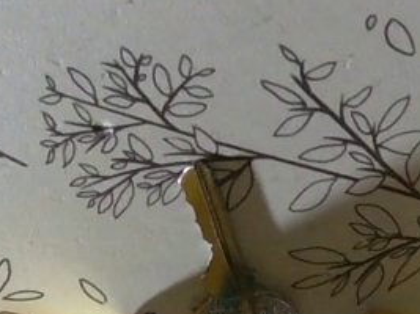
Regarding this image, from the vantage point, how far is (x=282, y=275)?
8.9 centimetres

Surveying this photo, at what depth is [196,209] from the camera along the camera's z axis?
8.4cm

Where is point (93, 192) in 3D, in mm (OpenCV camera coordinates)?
(-15, 5, 84)

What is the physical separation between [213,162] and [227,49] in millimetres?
16

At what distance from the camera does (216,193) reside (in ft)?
0.270

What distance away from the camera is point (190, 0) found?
7.1cm

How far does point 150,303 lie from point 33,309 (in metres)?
0.017

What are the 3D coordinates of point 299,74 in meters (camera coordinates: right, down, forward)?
(0.011, -0.010, 0.075)

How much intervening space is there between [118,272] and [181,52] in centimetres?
3.4

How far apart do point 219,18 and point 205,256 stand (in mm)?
34

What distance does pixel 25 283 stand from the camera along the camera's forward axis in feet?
0.299

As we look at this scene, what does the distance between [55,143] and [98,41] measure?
0.015 m

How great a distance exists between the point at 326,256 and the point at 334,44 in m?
0.031

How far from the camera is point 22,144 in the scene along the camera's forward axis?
8.1 centimetres

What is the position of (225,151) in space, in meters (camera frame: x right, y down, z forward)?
(0.002, -0.001, 0.080)

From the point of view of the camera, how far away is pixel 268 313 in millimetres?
91

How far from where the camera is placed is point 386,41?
0.237 ft

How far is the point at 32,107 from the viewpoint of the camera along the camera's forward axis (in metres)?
0.078
